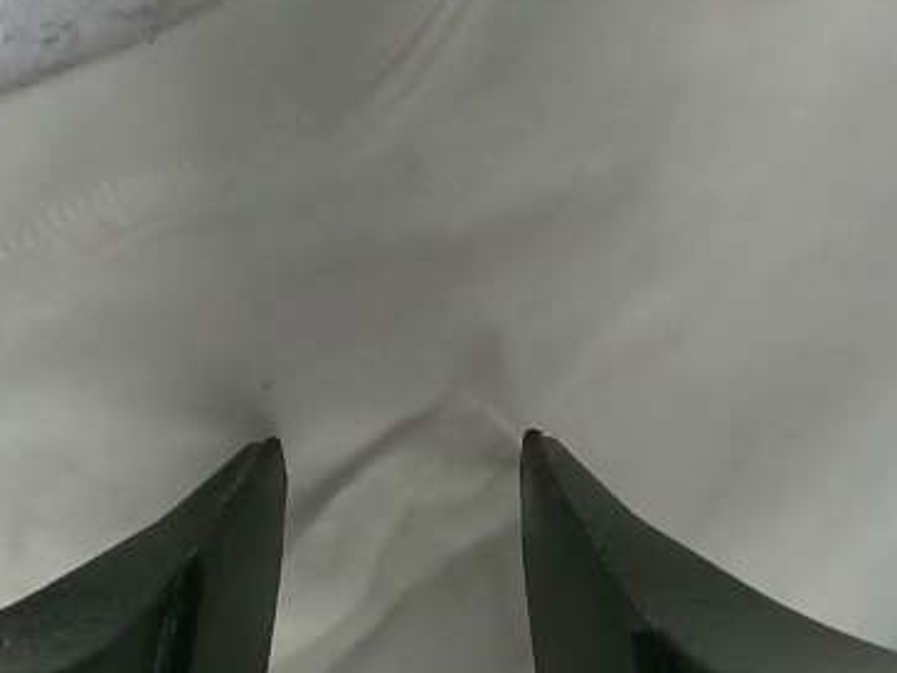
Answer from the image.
Input: how far ahead along the gripper direction is the white fabric at <659, 131>
No need to be exact.
Output: Around 4 cm
Input: Which way is the white fabric at <659, 131> from the gripper, left or right?
Output: Right
